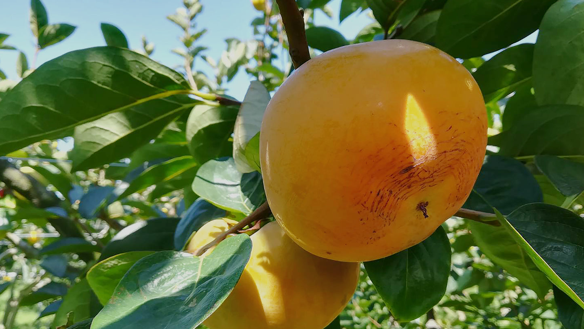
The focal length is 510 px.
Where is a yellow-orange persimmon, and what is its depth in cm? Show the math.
Position in the image: (372, 148)
Edge pixels: (277, 220), (468, 73)
Apparent size = √((468 - 277)² + (220 - 73)²) = 241 px
Physical size ≈ 7.1 cm
Depth = focal length · physical size / apparent size = 510 · 7.1 / 241 = 15.0 cm
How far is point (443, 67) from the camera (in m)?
0.153
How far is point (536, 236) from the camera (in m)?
0.181
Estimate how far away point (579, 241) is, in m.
0.178
